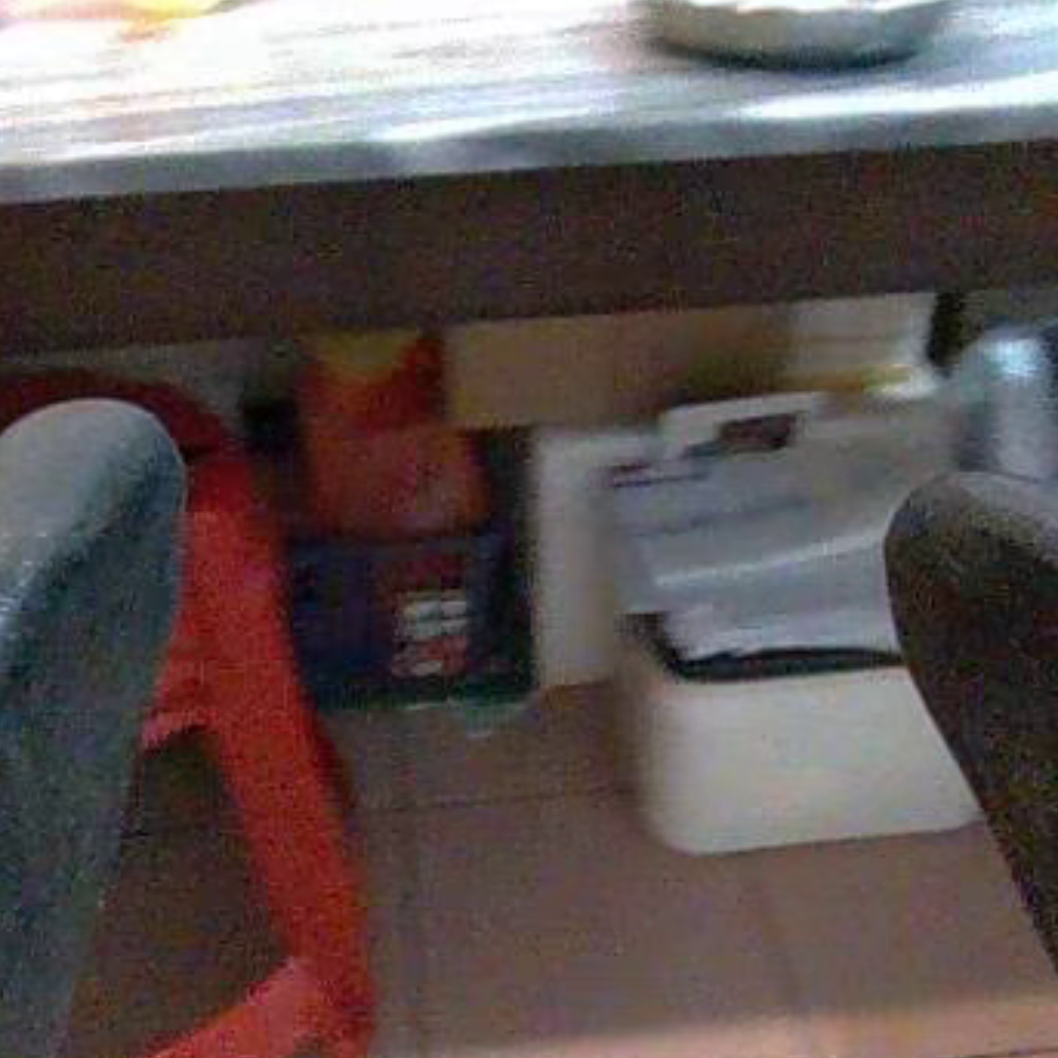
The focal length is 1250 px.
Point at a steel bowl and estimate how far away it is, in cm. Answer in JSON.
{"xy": [840, 20], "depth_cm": 49.4}
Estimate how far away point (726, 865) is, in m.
1.013
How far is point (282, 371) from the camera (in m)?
1.133
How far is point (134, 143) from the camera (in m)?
0.456
